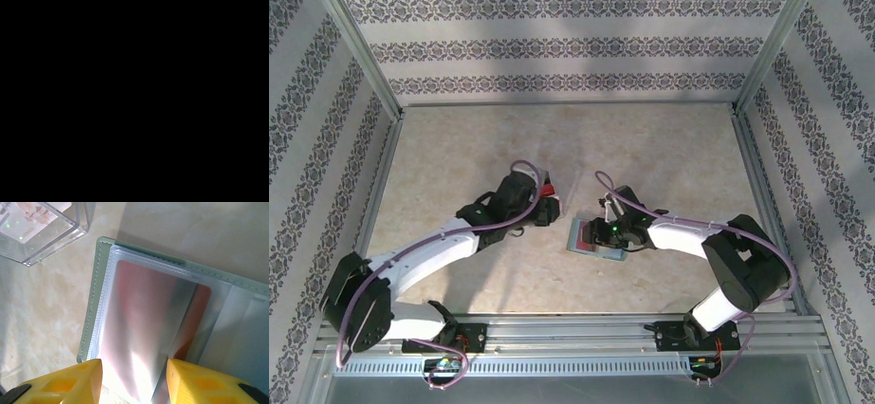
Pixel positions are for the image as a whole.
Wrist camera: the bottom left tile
Prompt: Need to align with the card holder at pixel (94, 299): what's my horizontal and vertical correction?
Response: Left by 2.9 centimeters / up by 2.4 centimeters

Prompt: Need to align with the reddish credit card at pixel (138, 324): what's my horizontal and vertical correction?
Response: Right by 0.2 centimeters / up by 1.9 centimeters

Prompt: Approach-axis distance from fingertips to the reddish credit card at pixel (138, 324), please.
Response: 1.5 centimeters

